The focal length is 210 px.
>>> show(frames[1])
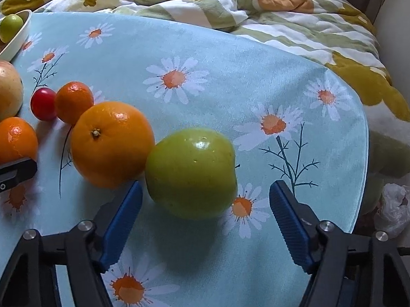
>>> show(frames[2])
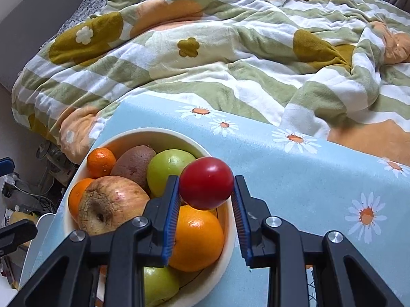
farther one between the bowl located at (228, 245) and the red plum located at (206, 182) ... The bowl
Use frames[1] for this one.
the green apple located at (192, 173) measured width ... 5.0 centimetres
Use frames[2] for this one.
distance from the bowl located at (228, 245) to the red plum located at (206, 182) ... 8.5 centimetres
